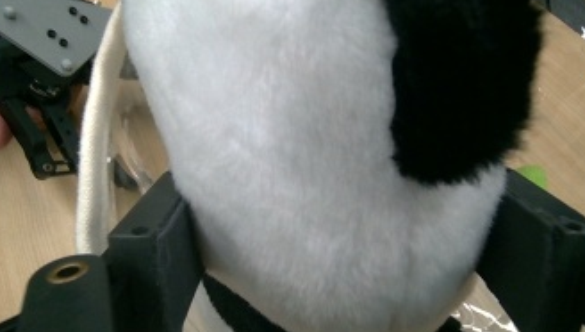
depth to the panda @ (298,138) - 76 mm.
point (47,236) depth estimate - 291 mm.
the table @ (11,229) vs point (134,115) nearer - The table @ (11,229).
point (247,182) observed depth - 76 mm.
